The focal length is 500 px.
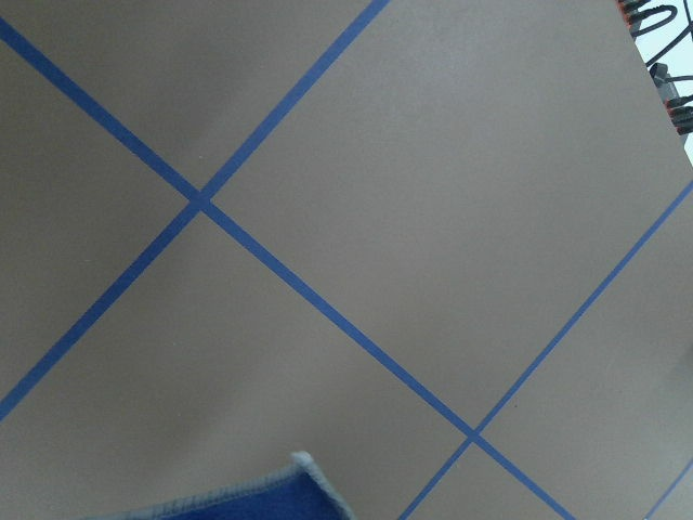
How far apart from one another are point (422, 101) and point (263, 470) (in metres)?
0.363

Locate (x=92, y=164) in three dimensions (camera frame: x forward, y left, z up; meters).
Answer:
(0.348, 0.176, 0.068)

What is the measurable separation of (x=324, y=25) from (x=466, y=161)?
0.571ft

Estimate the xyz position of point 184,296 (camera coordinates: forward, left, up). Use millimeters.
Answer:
(398, 128, -26)

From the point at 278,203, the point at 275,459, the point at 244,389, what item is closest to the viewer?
the point at 278,203

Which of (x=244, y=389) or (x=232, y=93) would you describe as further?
(x=244, y=389)

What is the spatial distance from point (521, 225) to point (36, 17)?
435mm

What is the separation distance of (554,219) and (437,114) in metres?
0.181

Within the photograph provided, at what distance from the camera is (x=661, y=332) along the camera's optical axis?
2.108 feet

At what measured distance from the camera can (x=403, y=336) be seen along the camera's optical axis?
49.0cm

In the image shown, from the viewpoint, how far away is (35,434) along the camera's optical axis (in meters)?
0.382

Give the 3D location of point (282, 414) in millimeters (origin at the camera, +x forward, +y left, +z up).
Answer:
(460, 59, -138)

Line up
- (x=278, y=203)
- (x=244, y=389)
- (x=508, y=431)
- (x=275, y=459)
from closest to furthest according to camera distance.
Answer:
(x=278, y=203) → (x=244, y=389) → (x=275, y=459) → (x=508, y=431)

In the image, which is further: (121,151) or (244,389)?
(244,389)

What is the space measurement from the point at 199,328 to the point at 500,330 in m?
0.311

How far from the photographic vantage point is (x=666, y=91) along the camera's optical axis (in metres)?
0.600

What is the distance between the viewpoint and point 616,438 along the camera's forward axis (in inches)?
26.28

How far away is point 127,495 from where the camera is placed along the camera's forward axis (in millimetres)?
424

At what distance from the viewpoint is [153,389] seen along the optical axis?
408 mm

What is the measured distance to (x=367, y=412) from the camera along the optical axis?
0.498m

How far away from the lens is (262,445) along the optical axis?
46.2cm

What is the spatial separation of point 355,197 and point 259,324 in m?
0.136

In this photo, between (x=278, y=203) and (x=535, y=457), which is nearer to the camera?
(x=278, y=203)
